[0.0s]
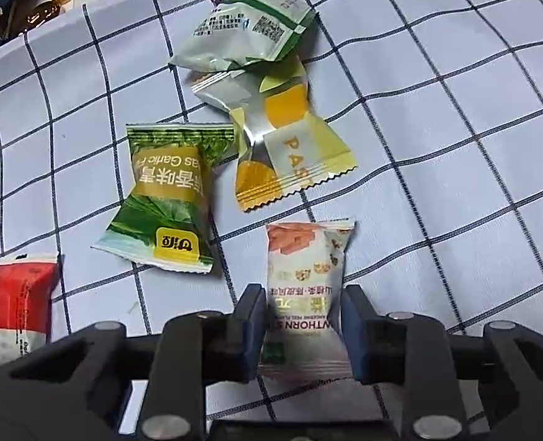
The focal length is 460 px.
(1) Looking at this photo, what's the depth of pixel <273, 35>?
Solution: 19.1 cm.
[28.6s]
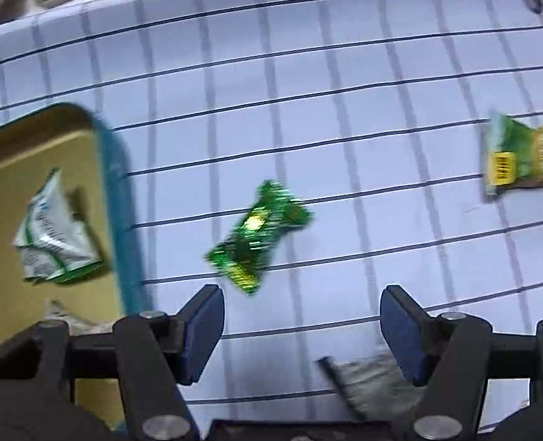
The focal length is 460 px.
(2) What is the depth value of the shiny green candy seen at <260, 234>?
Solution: 24.8 cm.
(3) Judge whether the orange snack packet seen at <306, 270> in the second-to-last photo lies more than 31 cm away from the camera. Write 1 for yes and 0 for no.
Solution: 0
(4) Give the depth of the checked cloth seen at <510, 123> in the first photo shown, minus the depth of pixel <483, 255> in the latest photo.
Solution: -5.4 cm.
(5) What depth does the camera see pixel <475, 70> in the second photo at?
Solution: 27.3 cm.
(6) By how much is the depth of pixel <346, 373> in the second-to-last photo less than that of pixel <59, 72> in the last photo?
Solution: 13.9 cm.
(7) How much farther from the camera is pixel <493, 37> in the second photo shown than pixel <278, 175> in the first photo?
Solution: 8.2 cm.
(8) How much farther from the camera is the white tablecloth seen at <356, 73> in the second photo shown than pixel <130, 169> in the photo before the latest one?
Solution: 6.2 cm.
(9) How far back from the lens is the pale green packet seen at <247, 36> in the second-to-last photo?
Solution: 19.3 cm.
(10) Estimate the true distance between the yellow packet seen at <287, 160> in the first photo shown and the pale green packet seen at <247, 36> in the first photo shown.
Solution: 5.8 cm.
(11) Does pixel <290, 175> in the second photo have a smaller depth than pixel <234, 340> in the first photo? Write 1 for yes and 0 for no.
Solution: 0
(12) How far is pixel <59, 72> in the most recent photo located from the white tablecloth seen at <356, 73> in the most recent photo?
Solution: 21.3 cm.
